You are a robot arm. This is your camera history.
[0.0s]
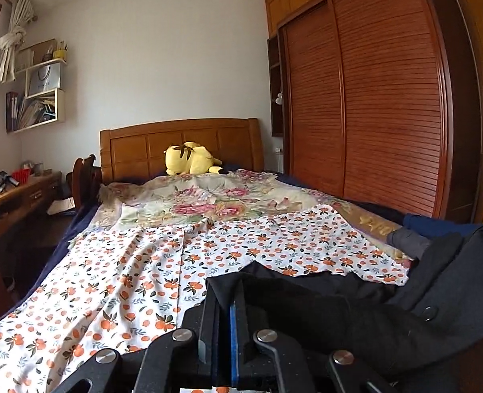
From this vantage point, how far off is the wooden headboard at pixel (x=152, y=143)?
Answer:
1.97 m
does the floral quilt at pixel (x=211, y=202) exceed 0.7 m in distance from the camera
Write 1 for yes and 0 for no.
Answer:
1
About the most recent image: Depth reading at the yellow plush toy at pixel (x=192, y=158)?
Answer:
1.89 m
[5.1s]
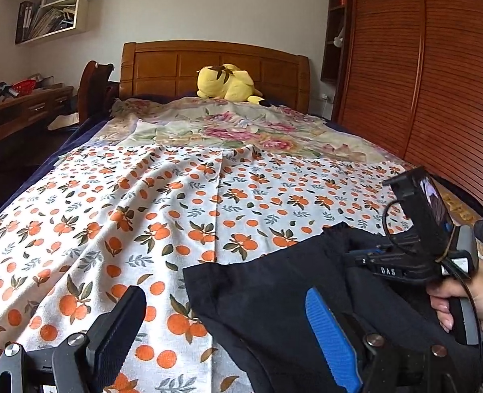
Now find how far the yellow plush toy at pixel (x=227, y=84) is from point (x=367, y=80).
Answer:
0.91 m
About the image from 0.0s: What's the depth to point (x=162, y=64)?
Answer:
1.92 m
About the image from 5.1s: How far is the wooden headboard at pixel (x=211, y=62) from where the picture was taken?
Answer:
1.62 m
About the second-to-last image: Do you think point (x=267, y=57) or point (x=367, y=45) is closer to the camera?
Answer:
Point (x=367, y=45)
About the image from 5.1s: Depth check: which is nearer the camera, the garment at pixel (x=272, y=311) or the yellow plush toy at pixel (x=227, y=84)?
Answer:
The garment
